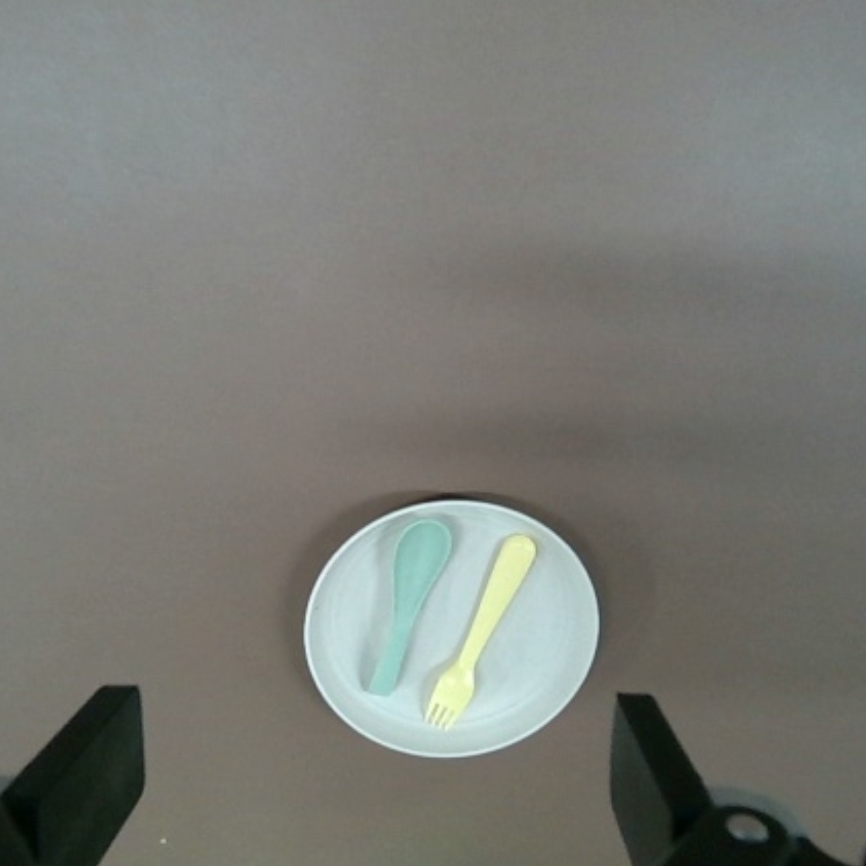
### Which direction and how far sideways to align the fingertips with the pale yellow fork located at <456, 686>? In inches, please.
Right 1.1 inches.

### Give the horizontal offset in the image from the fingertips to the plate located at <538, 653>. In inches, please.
Right 3.5 inches.

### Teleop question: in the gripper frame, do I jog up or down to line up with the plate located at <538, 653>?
Down.

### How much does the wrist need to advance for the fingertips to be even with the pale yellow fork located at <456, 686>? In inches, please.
15.2 inches.

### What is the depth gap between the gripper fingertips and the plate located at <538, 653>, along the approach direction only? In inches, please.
15.5 inches.

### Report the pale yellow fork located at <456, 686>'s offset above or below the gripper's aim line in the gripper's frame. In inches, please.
Down 5.8 inches.

